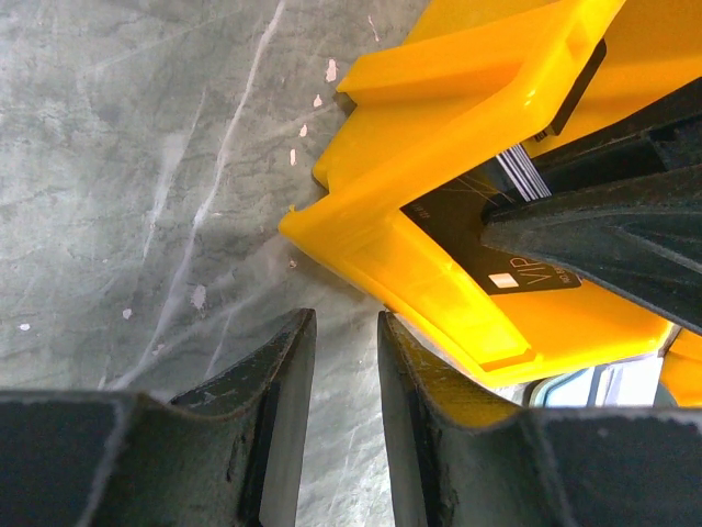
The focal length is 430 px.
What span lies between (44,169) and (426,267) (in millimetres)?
99

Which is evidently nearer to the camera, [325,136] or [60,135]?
[60,135]

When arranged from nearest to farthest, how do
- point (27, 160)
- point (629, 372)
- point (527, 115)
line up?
point (527, 115)
point (27, 160)
point (629, 372)

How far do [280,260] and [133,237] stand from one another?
45 millimetres

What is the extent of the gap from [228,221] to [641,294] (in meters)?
0.12

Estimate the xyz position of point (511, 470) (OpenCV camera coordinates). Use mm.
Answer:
(14, 18, 37)

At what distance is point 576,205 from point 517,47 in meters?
0.05

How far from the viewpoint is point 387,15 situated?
0.14 m

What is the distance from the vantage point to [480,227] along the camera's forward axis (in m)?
0.14

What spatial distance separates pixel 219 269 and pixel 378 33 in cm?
9.5

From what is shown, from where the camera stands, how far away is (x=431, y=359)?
10.2 centimetres

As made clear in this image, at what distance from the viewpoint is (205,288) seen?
130 mm

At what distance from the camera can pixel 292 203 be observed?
14.0 centimetres

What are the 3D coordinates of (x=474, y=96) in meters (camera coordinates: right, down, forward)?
(0.027, -0.037, 0.094)

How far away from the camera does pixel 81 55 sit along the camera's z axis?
0.329ft

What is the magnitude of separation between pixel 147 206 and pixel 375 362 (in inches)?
4.22

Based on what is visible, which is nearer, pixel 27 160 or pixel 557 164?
pixel 27 160

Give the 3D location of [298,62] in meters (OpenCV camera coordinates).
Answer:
(-0.016, -0.063, 0.131)

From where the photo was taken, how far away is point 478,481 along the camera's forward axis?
0.05m

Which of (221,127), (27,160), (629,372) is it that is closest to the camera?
(27,160)

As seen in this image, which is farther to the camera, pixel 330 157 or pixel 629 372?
pixel 629 372

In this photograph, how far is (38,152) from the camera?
0.10m

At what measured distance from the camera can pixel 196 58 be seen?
114 millimetres
